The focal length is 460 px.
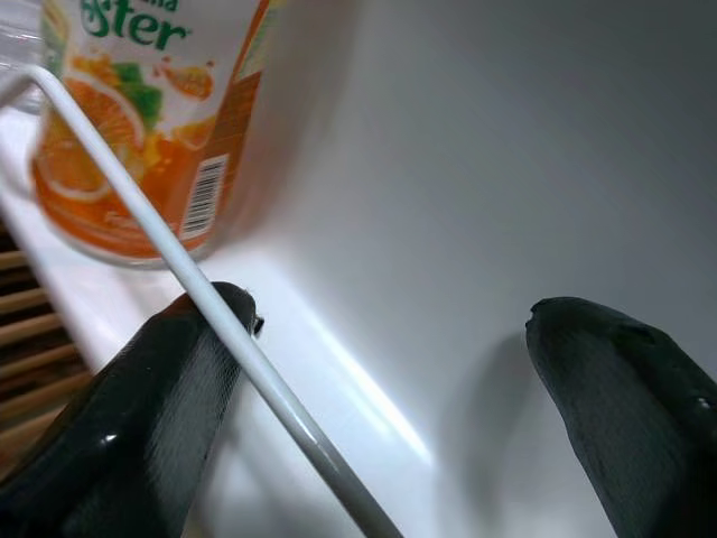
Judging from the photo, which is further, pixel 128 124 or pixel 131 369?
pixel 128 124

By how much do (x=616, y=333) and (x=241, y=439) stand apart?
0.09 meters

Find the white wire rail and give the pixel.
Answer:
[180, 270]

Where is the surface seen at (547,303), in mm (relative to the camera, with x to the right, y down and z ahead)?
(41, 8, 99)

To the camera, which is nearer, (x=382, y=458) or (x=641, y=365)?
(x=641, y=365)

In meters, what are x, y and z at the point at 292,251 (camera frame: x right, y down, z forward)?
(-0.022, -0.004, 0.151)

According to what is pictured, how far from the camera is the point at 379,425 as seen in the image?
12.6cm

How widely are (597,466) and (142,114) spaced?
0.404ft

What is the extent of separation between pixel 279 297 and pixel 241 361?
7.4 cm

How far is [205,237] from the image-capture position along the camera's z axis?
0.458 feet

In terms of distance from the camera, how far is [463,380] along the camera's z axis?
12.1 centimetres

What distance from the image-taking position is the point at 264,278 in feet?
0.49

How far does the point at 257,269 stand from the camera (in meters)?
0.15

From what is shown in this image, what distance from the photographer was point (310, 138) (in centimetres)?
13.8

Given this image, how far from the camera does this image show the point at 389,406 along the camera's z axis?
0.13 m

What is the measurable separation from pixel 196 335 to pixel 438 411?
7.9 cm

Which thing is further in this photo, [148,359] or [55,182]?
[55,182]

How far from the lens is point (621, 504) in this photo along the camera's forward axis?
0.07 meters
